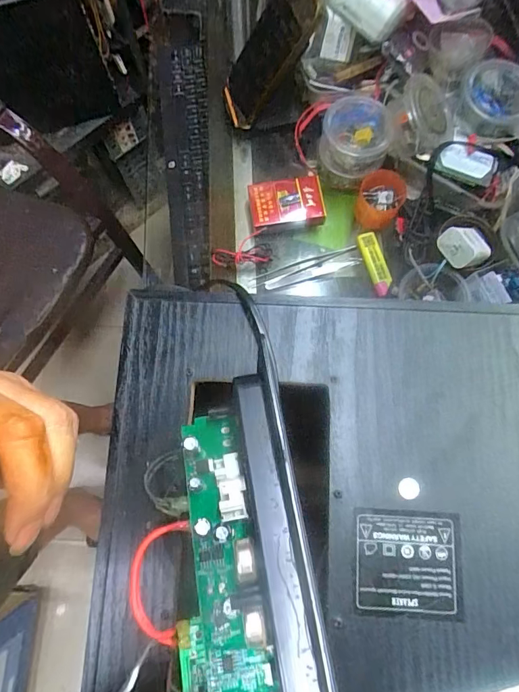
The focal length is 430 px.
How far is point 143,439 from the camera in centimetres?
22.8

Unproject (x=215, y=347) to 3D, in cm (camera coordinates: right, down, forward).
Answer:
(-2.5, 0.1, 24.1)

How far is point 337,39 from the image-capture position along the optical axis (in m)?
0.51

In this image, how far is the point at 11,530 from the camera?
183 millimetres

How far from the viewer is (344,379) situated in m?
0.23

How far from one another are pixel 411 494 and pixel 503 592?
6.2cm

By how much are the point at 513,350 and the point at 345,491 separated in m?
0.12

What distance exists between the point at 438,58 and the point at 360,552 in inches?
20.73

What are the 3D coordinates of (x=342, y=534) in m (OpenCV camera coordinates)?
(0.041, 0.094, 0.217)

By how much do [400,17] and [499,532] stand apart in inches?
20.17

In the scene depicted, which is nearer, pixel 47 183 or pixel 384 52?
pixel 384 52

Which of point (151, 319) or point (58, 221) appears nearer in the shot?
point (151, 319)

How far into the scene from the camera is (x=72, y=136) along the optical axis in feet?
3.32

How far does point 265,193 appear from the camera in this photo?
52.1 cm

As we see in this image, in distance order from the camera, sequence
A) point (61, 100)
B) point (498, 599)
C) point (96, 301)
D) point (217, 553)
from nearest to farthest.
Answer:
point (217, 553)
point (498, 599)
point (61, 100)
point (96, 301)

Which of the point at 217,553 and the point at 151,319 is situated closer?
the point at 217,553

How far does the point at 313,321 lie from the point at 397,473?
91mm

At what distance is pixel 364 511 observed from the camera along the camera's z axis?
0.718 ft

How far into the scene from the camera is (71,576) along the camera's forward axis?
1.23 metres

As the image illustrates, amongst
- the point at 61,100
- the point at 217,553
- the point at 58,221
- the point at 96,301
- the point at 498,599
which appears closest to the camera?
the point at 217,553

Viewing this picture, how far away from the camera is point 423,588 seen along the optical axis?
212 mm

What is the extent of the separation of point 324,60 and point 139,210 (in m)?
1.06

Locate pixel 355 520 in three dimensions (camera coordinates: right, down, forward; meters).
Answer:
(0.048, 0.088, 0.218)
